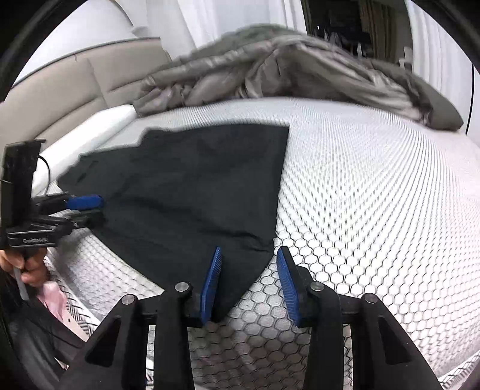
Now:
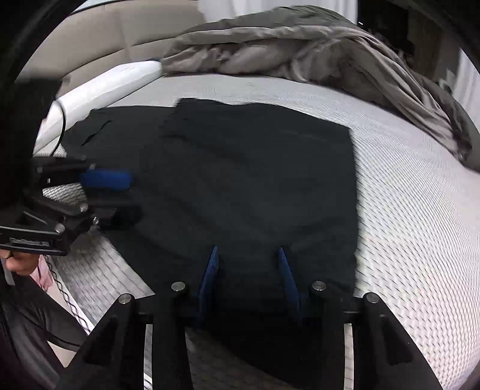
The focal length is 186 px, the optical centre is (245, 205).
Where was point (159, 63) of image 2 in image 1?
[132, 106]
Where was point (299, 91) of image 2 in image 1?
[250, 107]
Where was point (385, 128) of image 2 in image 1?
[336, 117]
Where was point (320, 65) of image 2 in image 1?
[269, 78]
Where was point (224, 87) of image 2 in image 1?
[187, 118]
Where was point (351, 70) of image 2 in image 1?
[300, 75]
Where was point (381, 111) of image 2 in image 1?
[335, 104]
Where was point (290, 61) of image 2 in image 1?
[244, 81]
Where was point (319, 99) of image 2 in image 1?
[270, 109]
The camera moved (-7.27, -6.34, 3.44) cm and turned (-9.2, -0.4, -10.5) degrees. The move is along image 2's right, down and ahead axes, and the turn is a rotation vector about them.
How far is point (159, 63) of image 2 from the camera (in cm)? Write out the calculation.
Same point in image 1: (132, 106)
Lens distortion: too large to triangulate
Estimated depth ≈ 64.9 cm
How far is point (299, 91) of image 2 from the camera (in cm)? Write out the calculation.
Same point in image 1: (250, 107)
Lens distortion: too large to triangulate
Estimated depth ≈ 51.7 cm
